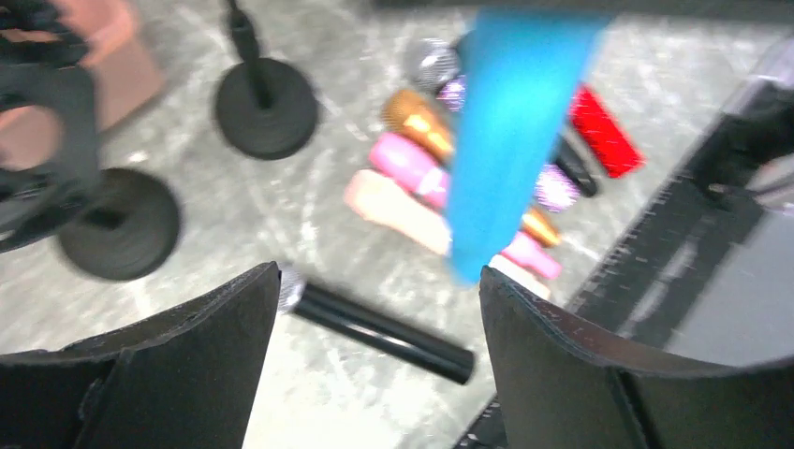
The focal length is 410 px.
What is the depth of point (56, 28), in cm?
16.5
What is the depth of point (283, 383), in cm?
39.4
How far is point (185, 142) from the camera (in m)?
0.411
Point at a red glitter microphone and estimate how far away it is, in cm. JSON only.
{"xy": [594, 123], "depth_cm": 46.0}
